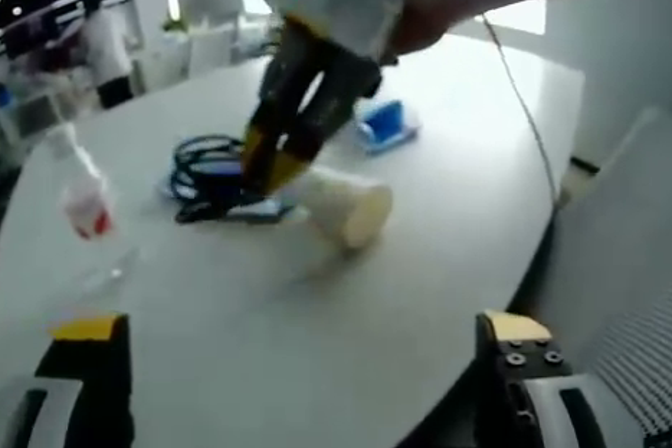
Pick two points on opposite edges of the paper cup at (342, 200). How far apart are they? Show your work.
Physical size: about 7.3 cm
Opposite edges: (317, 226), (366, 177)
Apparent size = sqrt((366 - 317)^2 + (226 - 177)^2) = 69 px
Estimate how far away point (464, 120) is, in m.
0.545
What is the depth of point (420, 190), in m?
0.373
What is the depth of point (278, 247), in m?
0.319
